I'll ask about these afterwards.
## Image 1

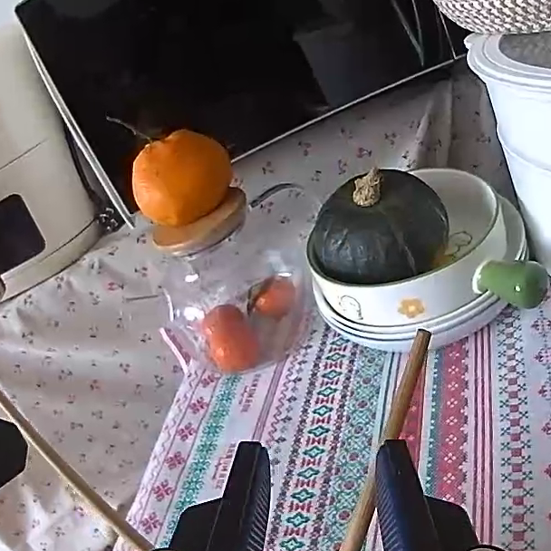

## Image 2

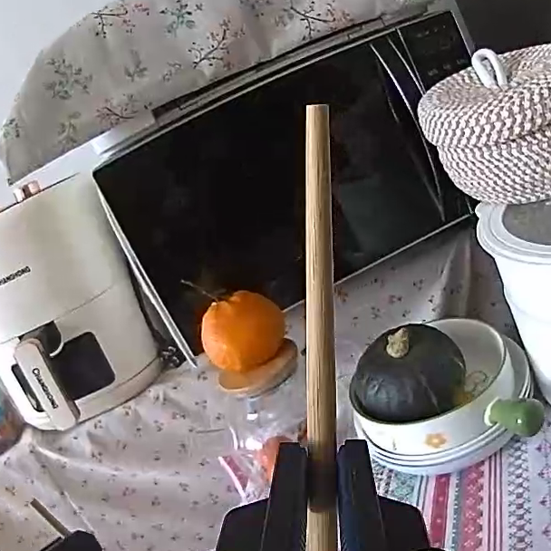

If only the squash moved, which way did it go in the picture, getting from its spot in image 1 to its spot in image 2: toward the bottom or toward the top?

toward the bottom

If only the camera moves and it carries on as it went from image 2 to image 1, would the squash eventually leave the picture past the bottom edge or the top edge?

the top edge

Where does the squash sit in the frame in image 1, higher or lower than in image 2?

higher

